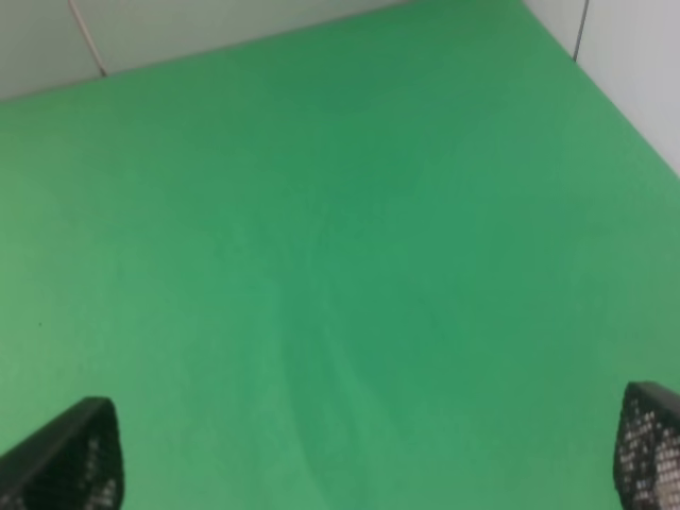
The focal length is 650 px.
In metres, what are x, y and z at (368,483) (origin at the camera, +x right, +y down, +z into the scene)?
(0.015, 0.129, 0.369)

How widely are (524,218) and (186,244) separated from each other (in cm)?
25.4

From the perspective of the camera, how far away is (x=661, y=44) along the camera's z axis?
0.47 metres

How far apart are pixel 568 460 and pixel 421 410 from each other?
0.284 ft

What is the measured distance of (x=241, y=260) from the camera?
18.82 inches

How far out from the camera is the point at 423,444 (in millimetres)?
380

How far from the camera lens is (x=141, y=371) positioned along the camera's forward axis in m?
0.43

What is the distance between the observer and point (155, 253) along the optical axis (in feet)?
1.61

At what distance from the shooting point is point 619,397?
38.8 cm

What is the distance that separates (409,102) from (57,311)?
33.3 cm

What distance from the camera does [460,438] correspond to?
1.250 feet

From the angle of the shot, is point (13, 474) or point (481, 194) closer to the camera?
point (13, 474)

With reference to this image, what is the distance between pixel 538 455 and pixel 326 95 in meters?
0.36

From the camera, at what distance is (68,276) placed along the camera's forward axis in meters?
0.48

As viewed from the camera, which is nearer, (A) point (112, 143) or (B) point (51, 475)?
(B) point (51, 475)

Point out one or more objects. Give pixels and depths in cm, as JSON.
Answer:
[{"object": "wall", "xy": [638, 64], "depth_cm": 50.4}]

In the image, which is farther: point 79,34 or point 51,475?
point 79,34

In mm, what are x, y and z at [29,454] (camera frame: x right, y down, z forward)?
(-43, 27, 89)
